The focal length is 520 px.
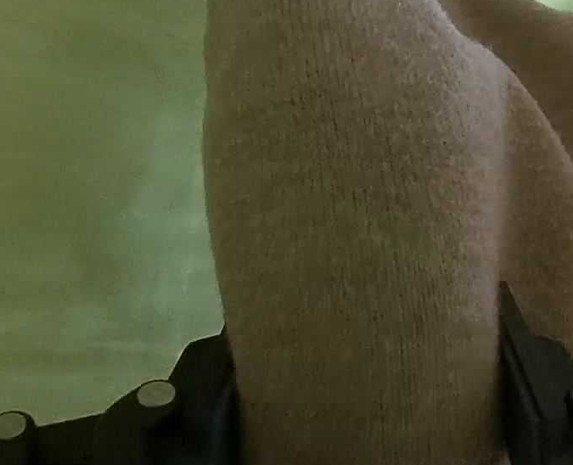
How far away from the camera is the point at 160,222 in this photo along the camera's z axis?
23.0cm

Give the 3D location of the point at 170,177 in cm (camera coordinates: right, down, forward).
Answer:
(-5.3, -2.3, 23.4)

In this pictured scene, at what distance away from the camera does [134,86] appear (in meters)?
0.236

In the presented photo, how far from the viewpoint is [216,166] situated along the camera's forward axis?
10.3cm

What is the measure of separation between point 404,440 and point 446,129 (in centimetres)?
5.8

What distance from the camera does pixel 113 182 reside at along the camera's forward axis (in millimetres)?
226

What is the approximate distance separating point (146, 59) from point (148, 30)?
1.6cm

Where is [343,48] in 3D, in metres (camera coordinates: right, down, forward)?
(0.010, -0.034, 0.094)

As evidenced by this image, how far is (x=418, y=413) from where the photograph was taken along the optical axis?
84 millimetres

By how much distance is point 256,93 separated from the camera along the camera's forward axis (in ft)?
0.317

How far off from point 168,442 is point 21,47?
8.36 inches

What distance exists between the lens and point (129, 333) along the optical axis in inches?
8.52

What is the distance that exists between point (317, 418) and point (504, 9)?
0.168 m

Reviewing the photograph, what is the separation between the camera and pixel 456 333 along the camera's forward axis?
88mm

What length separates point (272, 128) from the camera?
0.095m

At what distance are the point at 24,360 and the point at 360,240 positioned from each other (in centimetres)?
17.4

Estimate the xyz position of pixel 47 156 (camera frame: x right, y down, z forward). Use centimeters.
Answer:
(-10.8, -3.0, 21.7)

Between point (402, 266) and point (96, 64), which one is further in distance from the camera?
point (96, 64)

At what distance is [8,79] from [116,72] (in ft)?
0.178

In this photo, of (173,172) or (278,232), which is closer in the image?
(278,232)

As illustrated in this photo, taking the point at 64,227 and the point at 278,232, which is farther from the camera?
the point at 64,227
